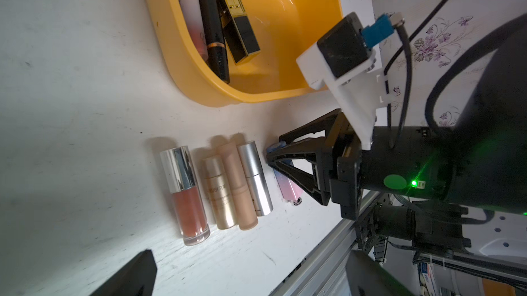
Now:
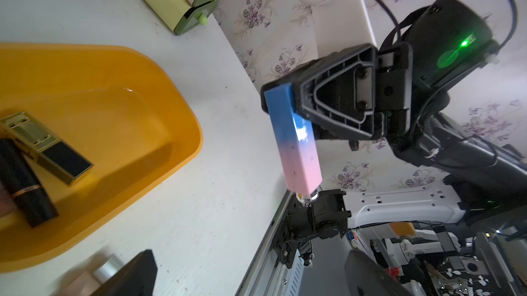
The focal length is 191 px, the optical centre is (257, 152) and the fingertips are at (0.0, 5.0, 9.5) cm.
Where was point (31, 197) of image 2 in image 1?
[219, 53]
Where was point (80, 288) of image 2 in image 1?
[228, 154]
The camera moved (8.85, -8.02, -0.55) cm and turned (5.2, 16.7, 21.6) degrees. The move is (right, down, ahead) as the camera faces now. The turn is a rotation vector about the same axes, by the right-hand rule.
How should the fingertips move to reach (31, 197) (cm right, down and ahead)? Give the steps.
Same point in image 1: (219, 53)
Lens distortion: small, but non-square pixels can throw off triangulation
Estimated depth ≈ 16.9 cm
Right of the camera ≈ -20.0 cm
Down from the camera ≈ 3.8 cm
From the fingertips = (right, down, depth) - fingertips = (-20.0, 3.8, 16.9) - (0.0, 5.0, 9.5) = (-20.0, -1.2, 7.4) cm
Between the fingers? no
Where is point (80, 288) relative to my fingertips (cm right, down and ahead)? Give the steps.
Same point in image 1: (228, 154)
Lens distortion: small
Corrected for the turn = (228, 154) rotated by (-5.2, -16.7, -21.6) degrees = (174, 195)
Shift in x = 174 - 80 = 94 px
Pixels from centre = 174 - 257 = -83 px
Depth = (focal length × move right - pixels from centre × move ahead) / shift = (191 × 8.85 - (-83) × (-0.55)) / 94 = (1690.35 - 45.65) / 94 = 1644.7 / 94 = 17.5 cm
Right of the camera ≈ -16.2 cm
Down from the camera ≈ 11.8 cm
From the fingertips = (right, down, depth) - fingertips = (-16.2, 11.8, 17.5) - (0.0, 5.0, 9.5) = (-16.2, 6.8, 8.0) cm
Between the fingers? no
